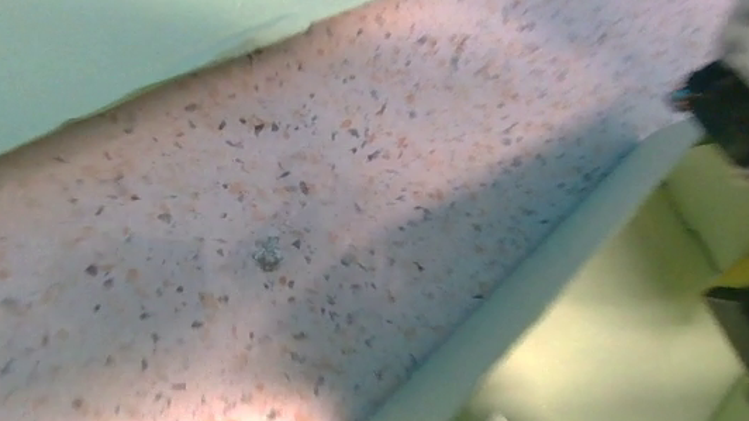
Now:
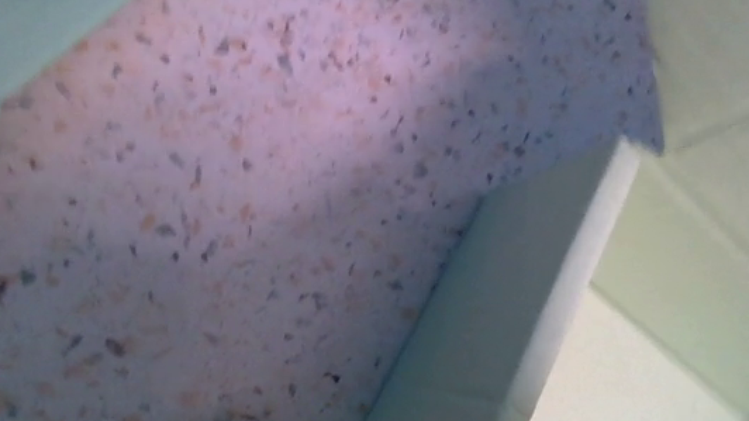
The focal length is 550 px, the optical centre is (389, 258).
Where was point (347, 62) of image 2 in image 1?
[493, 76]
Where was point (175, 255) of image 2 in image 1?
[354, 149]
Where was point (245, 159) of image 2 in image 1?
[413, 110]
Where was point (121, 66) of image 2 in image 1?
[363, 30]
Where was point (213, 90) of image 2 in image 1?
[408, 62]
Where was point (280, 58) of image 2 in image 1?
[453, 59]
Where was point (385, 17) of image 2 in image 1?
[524, 57]
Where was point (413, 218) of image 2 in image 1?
[502, 190]
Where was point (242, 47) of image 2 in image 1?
[433, 44]
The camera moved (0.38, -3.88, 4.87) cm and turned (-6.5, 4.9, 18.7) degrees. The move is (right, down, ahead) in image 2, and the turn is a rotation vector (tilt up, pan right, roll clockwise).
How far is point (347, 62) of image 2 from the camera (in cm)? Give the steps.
Match in image 1: (493, 76)
Lens distortion: small
Without the rotation = (493, 76) rotated by (6.5, -4.9, -18.7) degrees = (373, -11)
Shift in y = -11 − 62 = -73 px
Pixels from centre = -11 − 258 = -269 px
Depth = (focal length × move down − pixels from centre × move ahead) ÷ shift = (550 × (-3.88) − (-269) × 4.87) ÷ (-73) = (-2134 − (-1310.03)) ÷ (-73) = -823.97 ÷ (-73) = 11.3 cm
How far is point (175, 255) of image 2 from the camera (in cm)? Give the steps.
Match in image 1: (354, 149)
Lens distortion: small
Without the rotation = (354, 149) rotated by (6.5, -4.9, -18.7) degrees = (261, 107)
Shift in y = 107 − 255 = -148 px
Pixels from centre = 107 − 258 = -151 px
Depth = (focal length × move down − pixels from centre × move ahead) ÷ shift = (550 × (-3.88) − (-151) × 4.87) ÷ (-148) = (-2134 − (-735.37)) ÷ (-148) = -1398.63 ÷ (-148) = 9.5 cm
